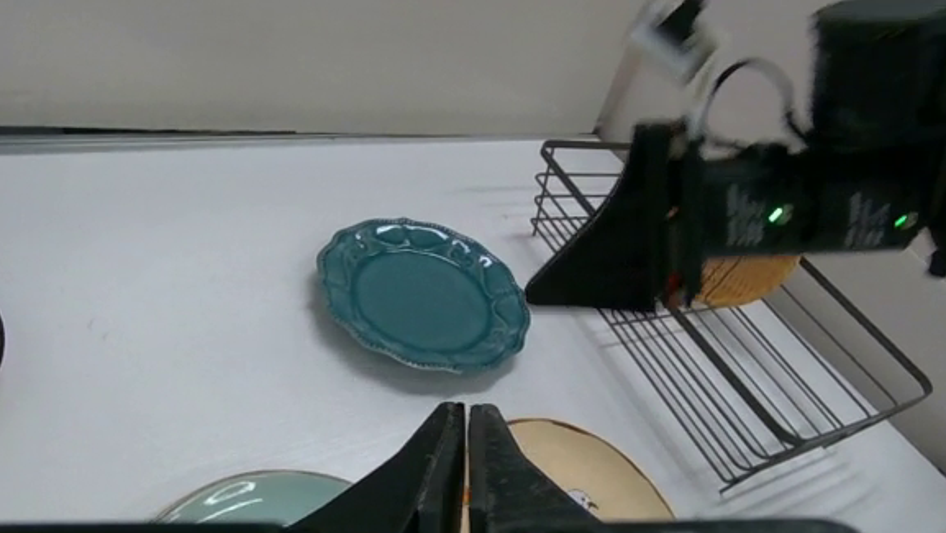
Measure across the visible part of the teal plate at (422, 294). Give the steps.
Real size ≈ 20.0 cm
Edges: (322, 252), (523, 337)
Size in the image = √((523 - 322)² + (337 - 252)²) = 218 px
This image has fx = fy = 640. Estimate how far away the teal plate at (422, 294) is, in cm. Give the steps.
Distance = focal length · real size / size in the image = 640 · 20.0 / 218 = 58.7 cm
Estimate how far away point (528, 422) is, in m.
0.532
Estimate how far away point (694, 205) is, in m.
0.316
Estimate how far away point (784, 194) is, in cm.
31.4
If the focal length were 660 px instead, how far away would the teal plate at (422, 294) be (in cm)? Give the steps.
Distance = focal length · real size / size in the image = 660 · 20.0 / 218 = 60.6 cm
